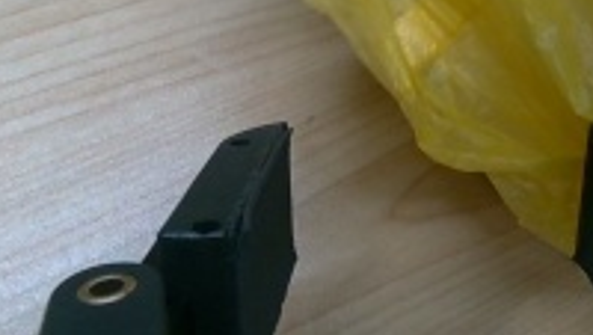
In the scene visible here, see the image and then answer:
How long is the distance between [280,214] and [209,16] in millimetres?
77

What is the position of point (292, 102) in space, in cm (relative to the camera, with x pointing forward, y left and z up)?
(14.4, 0.1, 1.5)

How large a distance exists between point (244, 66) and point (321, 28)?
0.070 ft

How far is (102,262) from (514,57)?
83 mm

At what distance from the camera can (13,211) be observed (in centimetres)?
13.0

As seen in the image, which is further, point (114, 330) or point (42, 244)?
point (42, 244)

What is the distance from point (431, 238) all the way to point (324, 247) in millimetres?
22

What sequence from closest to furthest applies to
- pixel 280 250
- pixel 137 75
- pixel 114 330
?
pixel 114 330, pixel 280 250, pixel 137 75

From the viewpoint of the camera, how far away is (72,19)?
5.98 inches

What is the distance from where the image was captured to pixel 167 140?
13.8 centimetres

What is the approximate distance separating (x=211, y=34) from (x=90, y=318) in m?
0.097

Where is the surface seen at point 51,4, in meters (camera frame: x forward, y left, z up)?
(0.154, 0.055, 0.038)

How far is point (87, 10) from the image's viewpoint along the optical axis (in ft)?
0.503

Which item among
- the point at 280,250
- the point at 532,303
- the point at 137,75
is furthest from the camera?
the point at 137,75

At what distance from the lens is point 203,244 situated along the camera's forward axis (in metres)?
0.073

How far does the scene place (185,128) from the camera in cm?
13.9

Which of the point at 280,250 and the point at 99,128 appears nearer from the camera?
the point at 280,250

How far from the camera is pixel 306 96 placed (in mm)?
144

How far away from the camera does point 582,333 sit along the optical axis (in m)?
0.121

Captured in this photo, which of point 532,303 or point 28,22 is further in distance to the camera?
point 28,22

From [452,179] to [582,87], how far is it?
56 millimetres

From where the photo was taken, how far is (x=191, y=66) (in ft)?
0.483

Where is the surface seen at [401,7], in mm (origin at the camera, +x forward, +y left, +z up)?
(93, -16, 24)
